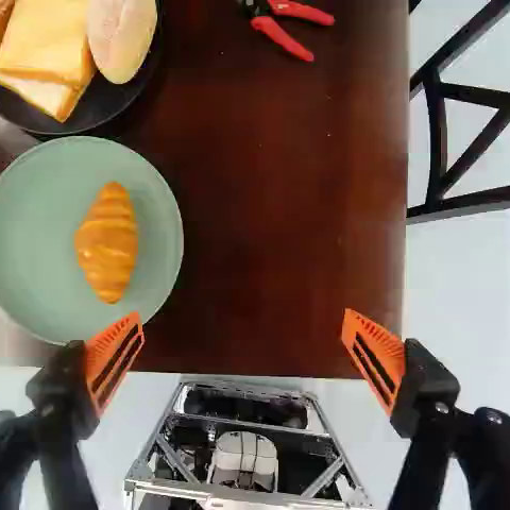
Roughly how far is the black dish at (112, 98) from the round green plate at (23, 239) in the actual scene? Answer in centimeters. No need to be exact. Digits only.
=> 21
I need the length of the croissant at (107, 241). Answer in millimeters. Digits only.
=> 138
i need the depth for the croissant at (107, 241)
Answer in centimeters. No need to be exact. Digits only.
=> 28
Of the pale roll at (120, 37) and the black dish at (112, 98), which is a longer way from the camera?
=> black dish
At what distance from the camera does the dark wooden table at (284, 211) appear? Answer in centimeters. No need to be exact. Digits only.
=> 32
